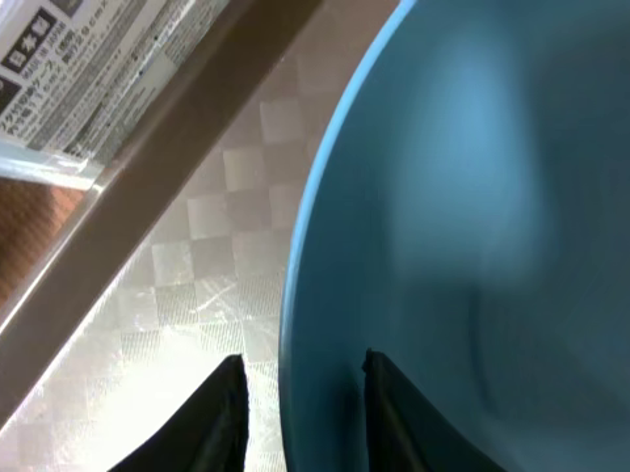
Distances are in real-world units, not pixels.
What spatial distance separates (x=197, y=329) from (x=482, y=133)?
0.092 meters

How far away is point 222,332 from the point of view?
4.81 inches

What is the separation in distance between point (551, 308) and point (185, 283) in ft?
0.327

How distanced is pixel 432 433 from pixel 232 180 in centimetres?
8.7

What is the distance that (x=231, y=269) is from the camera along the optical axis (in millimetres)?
123

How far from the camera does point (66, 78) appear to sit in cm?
8.3

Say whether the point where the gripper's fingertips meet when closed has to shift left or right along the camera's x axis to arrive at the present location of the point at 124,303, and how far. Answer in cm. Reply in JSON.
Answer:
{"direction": "left", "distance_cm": 5.3}

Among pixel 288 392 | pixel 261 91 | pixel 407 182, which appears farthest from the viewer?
pixel 261 91

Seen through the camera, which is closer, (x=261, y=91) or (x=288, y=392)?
(x=288, y=392)

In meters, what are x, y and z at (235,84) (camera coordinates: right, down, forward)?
(-0.023, -0.044, 0.122)

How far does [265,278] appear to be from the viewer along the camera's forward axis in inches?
4.80

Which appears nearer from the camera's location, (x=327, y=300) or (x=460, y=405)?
(x=327, y=300)

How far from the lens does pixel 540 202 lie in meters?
0.109

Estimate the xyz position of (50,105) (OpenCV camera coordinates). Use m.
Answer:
(-0.054, -0.027, 0.084)

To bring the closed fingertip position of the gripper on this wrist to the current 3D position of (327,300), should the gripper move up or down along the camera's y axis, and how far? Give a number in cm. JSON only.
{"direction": "up", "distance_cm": 2.2}

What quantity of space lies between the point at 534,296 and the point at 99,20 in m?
0.118

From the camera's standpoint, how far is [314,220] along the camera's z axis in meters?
0.074

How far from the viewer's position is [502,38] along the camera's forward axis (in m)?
0.091

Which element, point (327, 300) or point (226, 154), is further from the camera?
point (226, 154)

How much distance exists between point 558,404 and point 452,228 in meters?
0.053

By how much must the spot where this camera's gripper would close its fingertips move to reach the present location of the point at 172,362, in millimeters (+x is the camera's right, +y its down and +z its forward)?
(-37, 3, 28)

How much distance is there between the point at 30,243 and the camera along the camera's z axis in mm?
128

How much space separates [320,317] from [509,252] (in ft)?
0.188

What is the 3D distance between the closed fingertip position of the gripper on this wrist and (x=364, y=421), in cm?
1.6

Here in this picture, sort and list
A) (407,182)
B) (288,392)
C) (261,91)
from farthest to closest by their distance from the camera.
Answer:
(261,91)
(407,182)
(288,392)

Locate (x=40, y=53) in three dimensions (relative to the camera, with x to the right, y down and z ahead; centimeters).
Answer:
(-5.0, -3.3, 7.5)

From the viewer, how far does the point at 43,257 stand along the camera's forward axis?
122 millimetres
